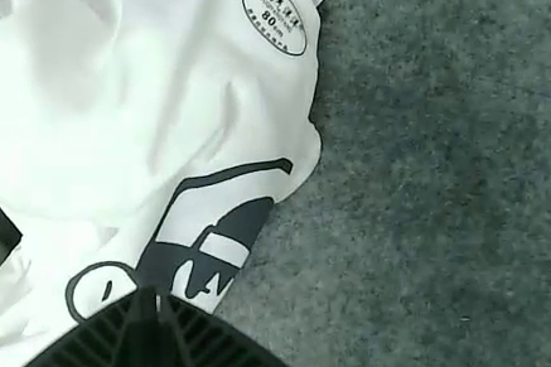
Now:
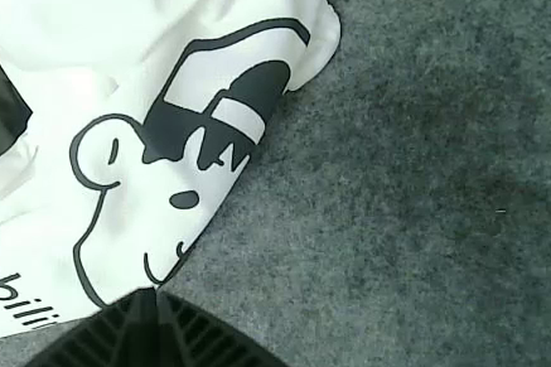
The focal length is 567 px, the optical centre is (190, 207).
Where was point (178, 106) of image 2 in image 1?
[168, 243]
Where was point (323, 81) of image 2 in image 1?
[304, 191]
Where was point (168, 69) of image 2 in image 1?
[160, 212]
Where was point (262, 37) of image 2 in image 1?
[248, 177]
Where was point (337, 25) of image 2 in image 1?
[318, 143]
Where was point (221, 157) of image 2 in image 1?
[207, 285]
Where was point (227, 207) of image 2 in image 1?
hidden
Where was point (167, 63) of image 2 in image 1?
[159, 209]
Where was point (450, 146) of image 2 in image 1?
[420, 257]
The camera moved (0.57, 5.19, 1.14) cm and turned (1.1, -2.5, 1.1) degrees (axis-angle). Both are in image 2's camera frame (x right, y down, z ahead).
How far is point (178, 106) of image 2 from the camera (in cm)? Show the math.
Match in image 1: (168, 243)
Lens distortion: small
With the camera's turn undone = (168, 243) rotated by (-1.1, 2.5, -1.1) degrees = (194, 254)
Parallax in y = 254 - 106 = 148 px
Pixels from centre = 254 - 207 = 47 px
Depth = (focal length * move down - pixels from centre * move ahead) / parallax = (567 * 5.19 - 47 * 1.14) / 148 = (2942.73 - 53.58) / 148 = 2889.15 / 148 = 19.5 cm
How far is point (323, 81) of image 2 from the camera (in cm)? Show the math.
Match in image 1: (304, 191)
Lens distortion: small
With the camera's turn undone = (304, 191) rotated by (-1.1, 2.5, -1.1) degrees = (330, 199)
Parallax in y = 199 - 81 = 118 px
Pixels from centre = 199 - 207 = -8 px
Depth = (focal length * move down - pixels from centre * move ahead) / parallax = (567 * 5.19 - (-8) * 1.14) / 118 = (2942.73 - (-9.12)) / 118 = 2951.85 / 118 = 25.0 cm
